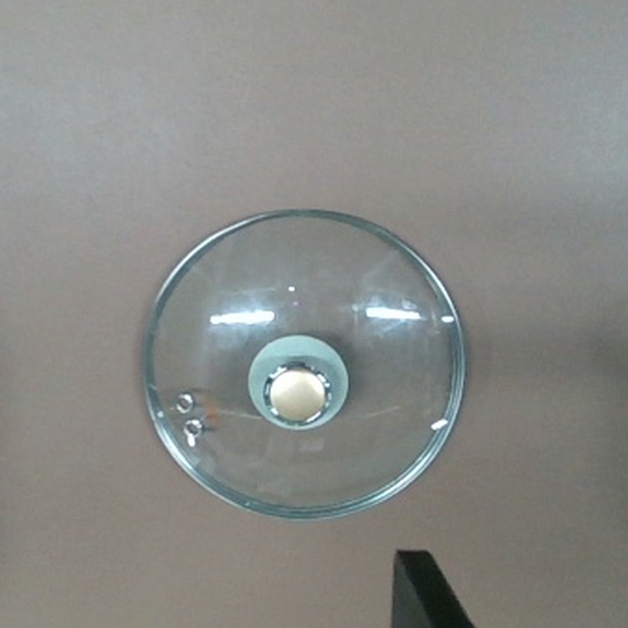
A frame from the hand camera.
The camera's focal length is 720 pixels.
fingertip-to-lid at pixel column 306, row 347 lateral offset	right: 65 mm
TCP approach distance the lid at pixel column 306, row 347	342 mm
